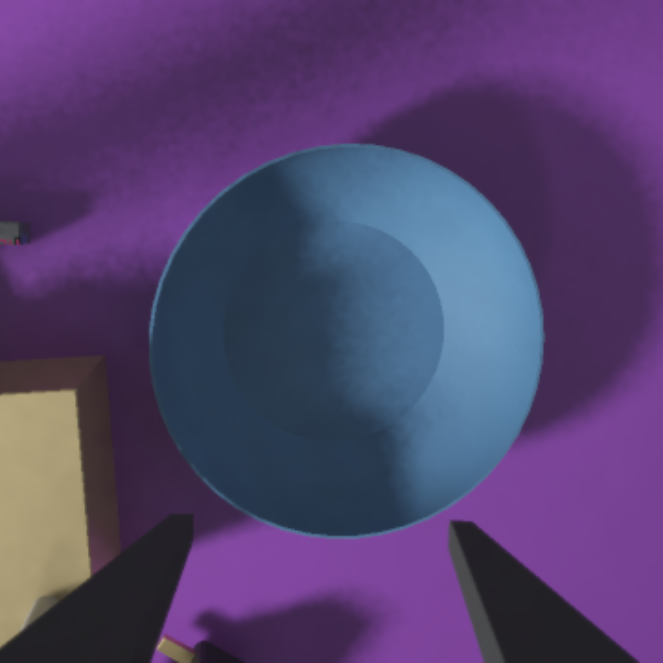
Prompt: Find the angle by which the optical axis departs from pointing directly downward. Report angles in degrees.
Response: 11

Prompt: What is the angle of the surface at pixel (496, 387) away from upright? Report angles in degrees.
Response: 33

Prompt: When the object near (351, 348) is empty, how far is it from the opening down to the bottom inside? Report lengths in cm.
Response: 4

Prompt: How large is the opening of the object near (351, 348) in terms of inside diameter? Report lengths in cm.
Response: 15

